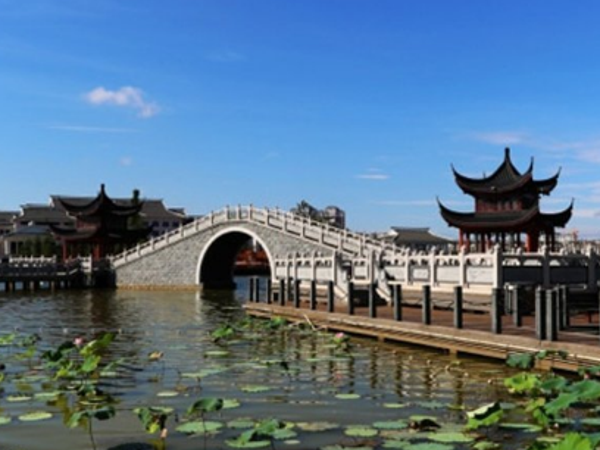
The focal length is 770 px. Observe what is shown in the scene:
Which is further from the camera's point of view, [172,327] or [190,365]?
[172,327]

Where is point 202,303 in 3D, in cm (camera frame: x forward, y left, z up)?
(3087, 393, -316)

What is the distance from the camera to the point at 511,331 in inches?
512

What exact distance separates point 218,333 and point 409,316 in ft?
15.9

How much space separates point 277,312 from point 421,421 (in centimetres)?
1391

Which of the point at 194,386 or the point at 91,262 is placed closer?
the point at 194,386

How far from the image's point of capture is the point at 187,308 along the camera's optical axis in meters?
28.2

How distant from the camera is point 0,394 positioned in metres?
9.16

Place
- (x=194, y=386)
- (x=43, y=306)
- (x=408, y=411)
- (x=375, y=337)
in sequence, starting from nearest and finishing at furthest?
(x=408, y=411)
(x=194, y=386)
(x=375, y=337)
(x=43, y=306)

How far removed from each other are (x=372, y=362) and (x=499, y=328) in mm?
2188

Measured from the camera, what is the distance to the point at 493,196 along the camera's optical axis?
34542 millimetres

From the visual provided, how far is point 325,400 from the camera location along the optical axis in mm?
8888

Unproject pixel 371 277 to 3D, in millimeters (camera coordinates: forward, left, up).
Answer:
(21560, -1992, -1463)

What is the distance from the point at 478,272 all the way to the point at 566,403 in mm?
12261

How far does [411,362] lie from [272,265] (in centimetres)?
1963

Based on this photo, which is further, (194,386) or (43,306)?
(43,306)

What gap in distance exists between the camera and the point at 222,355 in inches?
520

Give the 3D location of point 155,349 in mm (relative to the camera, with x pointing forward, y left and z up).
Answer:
(14610, 2758, -2368)

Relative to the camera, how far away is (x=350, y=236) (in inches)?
1255

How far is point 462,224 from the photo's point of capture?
3322 cm

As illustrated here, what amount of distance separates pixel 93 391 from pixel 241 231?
31562 mm

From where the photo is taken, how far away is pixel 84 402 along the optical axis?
859 centimetres

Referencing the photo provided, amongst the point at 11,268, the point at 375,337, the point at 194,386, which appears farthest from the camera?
the point at 11,268
